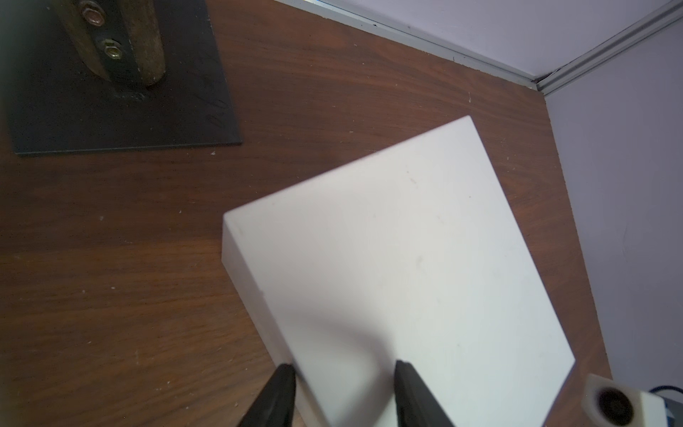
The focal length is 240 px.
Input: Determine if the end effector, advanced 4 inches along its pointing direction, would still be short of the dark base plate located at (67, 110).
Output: Yes
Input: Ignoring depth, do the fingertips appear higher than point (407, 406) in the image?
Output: Yes
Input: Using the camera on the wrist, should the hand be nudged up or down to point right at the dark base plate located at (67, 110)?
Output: Up
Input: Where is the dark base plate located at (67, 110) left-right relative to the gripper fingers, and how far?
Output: Left: 7.8 inches
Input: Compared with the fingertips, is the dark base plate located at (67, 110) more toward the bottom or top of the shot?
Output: Top
